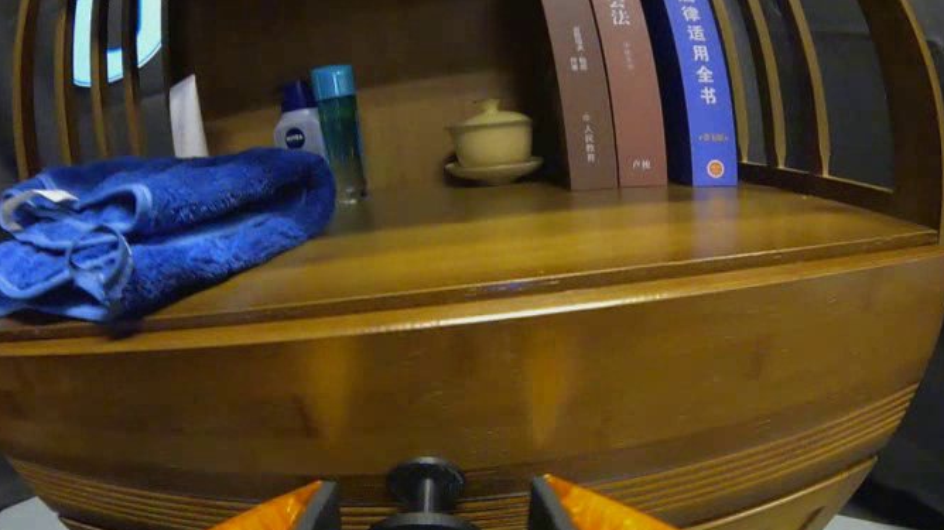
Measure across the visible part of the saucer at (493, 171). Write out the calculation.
Actual span ≈ 7.0 cm
Edge pixels: (451, 173), (535, 169)
Apparent span = √((535 - 451)² + (173 - 169)²) = 84 px
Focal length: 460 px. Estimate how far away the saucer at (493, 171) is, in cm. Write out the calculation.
Depth = focal length × actual span / apparent span = 460 × 7.0 / 84 = 38.3 cm
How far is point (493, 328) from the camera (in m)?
0.126
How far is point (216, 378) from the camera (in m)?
0.134
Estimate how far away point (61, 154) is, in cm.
24.8
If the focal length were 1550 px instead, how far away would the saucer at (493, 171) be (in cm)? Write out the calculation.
Depth = focal length × actual span / apparent span = 1550 × 7.0 / 84 = 129.2 cm
